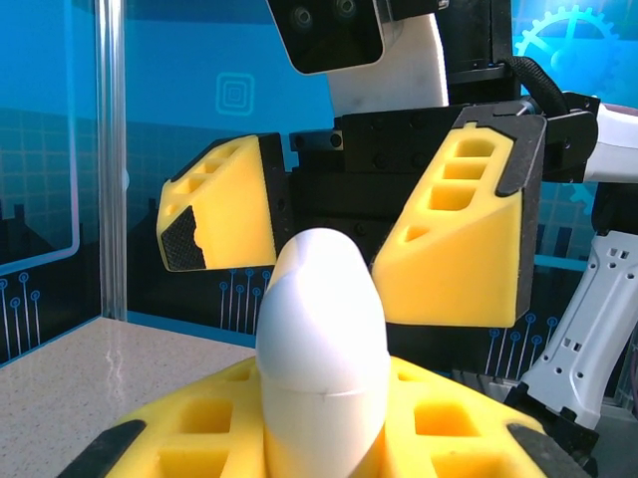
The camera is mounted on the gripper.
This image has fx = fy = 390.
Compute the norm of the vector from the surface at (561, 376) to the surface at (600, 348).
[1] 10.1 cm [2] 4.6 cm
Answer:
2
Estimate how far from the lens the surface at (202, 219) is.
[1] 25.5 cm [2] 13.6 cm
Answer:
2
The surface at (465, 244) is how far from the camera?
[1] 5.0 cm [2] 3.0 cm [3] 8.4 cm [4] 1.8 cm
Answer:
3
Estimate, in the real 3D scene, the distance from the surface at (238, 410) to the surface at (101, 369).
[1] 143.4 cm [2] 68.6 cm
Answer:
2
The surface at (600, 348) or the surface at (101, 369): which one is farther away from the camera?
[1] the surface at (101, 369) [2] the surface at (600, 348)
Answer:
1
